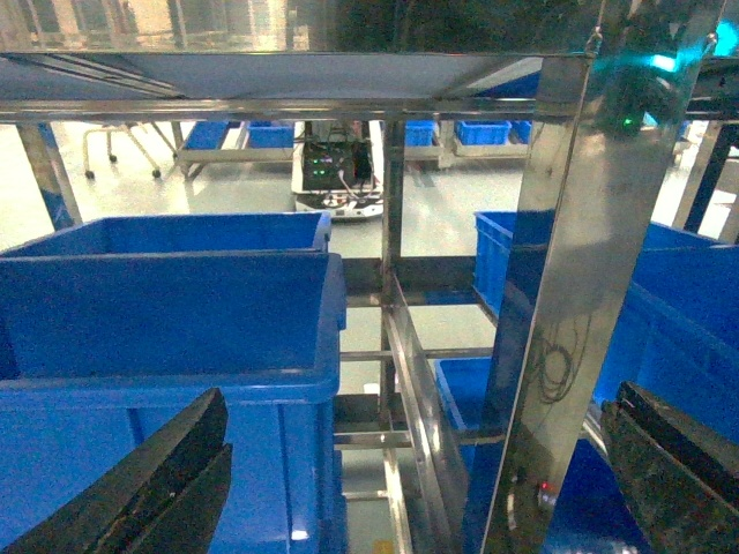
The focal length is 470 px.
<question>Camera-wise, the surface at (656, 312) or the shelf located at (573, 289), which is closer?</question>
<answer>the shelf located at (573, 289)</answer>
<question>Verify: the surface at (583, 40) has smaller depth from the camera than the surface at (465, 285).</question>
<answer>yes</answer>
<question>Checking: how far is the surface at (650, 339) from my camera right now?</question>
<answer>46.0 centimetres</answer>
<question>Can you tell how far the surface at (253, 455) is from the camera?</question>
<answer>33.5 centimetres</answer>
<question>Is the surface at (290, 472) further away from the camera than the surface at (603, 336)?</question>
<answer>yes</answer>
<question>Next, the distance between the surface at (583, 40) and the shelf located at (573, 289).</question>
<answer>8.8 centimetres</answer>
